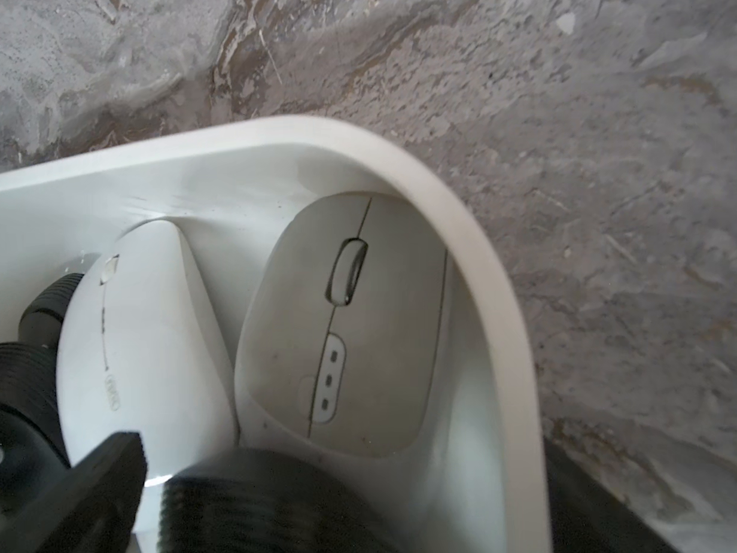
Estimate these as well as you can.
1. Report fingertip-to-white mouse near (329, 272) range.
1. 4 cm 2. 8 cm 3. 2 cm
1. 4 cm
